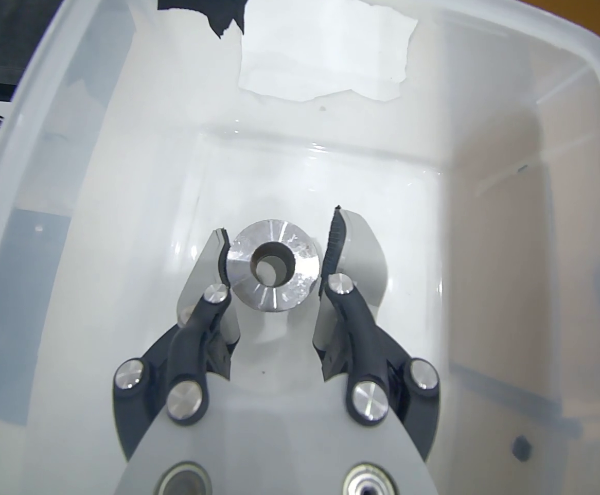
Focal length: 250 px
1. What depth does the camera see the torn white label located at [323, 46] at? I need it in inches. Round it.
4
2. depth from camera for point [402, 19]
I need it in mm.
82
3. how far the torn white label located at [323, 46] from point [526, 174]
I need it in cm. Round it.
11
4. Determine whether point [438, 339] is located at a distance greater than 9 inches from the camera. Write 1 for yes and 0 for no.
0
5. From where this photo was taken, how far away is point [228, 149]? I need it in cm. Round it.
16
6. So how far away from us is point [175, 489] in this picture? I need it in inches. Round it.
2
